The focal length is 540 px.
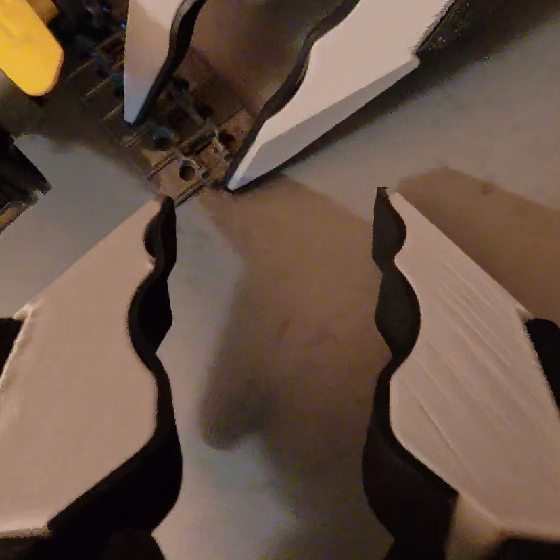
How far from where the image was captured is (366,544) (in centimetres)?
14.0

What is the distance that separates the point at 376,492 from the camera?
8.0 centimetres

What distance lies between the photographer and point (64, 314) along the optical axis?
3.68 inches

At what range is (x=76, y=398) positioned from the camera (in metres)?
0.079

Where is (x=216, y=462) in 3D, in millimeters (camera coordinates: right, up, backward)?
(-17, -48, -148)

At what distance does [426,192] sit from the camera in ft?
0.531

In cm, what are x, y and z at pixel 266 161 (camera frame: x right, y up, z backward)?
(-0.4, 3.4, -15.4)

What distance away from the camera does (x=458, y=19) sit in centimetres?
12.3

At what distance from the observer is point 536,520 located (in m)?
0.064

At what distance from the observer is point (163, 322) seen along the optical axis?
105mm

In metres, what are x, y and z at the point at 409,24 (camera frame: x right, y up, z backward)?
(0.030, 0.060, -0.125)

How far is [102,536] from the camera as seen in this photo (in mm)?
67
